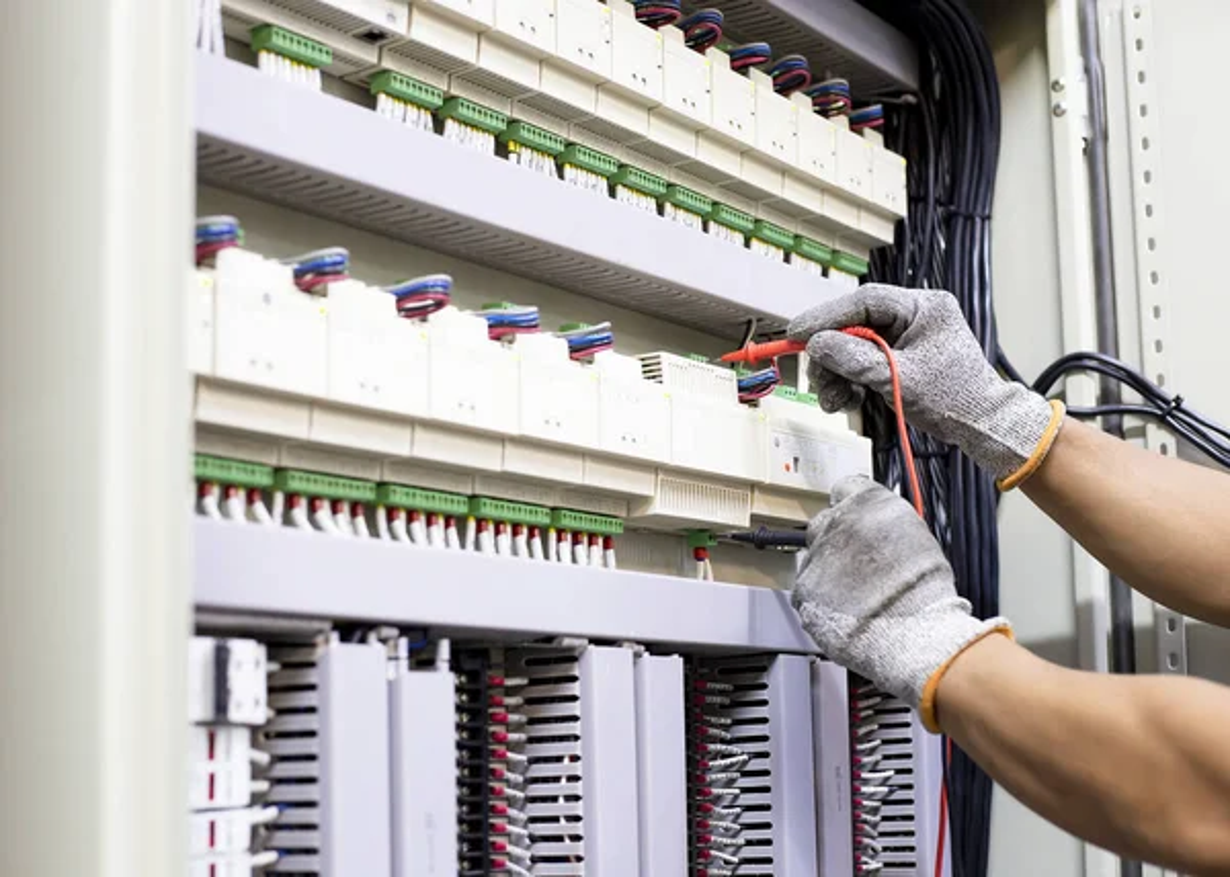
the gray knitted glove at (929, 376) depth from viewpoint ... 66 in
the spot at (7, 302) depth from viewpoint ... 50 in
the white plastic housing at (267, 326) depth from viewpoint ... 54 in
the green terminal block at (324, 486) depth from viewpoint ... 56 in
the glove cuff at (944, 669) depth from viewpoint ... 60 in
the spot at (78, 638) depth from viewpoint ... 48 in
